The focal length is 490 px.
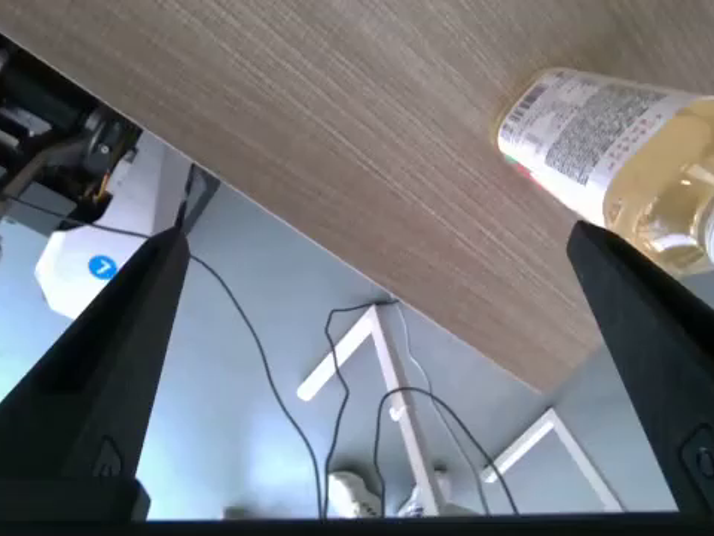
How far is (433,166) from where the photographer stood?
0.962 ft

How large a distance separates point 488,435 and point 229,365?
2.765 ft

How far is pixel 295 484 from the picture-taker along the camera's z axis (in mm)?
1493

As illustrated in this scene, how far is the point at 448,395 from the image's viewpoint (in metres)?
1.413

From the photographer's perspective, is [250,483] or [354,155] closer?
[354,155]

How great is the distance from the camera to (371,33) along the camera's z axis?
258 mm

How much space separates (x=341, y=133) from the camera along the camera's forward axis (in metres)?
0.278

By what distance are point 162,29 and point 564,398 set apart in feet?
5.201

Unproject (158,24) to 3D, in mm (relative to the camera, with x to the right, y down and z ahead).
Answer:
(-101, -124, 241)

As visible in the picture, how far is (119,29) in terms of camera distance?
240mm

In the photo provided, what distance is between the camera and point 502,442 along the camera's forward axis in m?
1.569

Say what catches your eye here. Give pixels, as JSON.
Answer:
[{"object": "pale bottle", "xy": [638, 149]}]

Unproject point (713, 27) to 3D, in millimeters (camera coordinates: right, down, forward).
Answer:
(203, -137, 282)

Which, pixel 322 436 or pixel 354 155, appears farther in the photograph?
pixel 322 436

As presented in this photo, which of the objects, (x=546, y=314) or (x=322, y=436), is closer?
(x=546, y=314)

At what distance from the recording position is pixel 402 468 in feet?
5.127

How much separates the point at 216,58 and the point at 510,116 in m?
0.165

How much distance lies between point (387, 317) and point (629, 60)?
0.996 m
